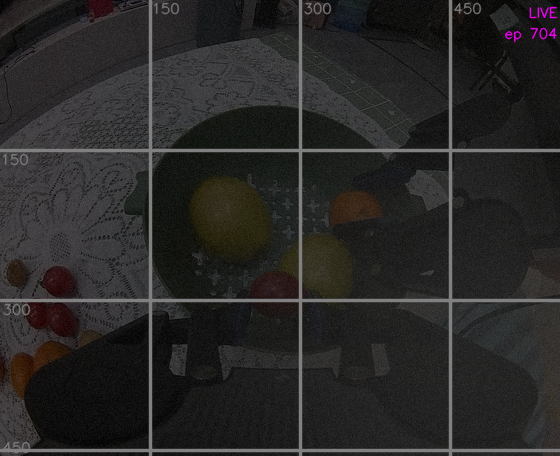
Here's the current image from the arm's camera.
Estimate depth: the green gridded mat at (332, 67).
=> 0.438 m
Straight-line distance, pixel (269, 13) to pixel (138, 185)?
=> 1.868 m
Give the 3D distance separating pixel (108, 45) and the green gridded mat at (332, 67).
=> 1.245 m
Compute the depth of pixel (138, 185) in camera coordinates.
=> 0.153 m
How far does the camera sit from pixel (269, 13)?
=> 1.307 m
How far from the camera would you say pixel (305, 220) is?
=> 0.262 m
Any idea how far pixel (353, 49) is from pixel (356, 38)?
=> 0.321 m
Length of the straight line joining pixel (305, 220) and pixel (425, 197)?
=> 0.184 m
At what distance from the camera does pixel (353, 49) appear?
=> 1.473 m
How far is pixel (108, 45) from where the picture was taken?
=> 0.848 m
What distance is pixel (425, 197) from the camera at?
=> 0.316 m
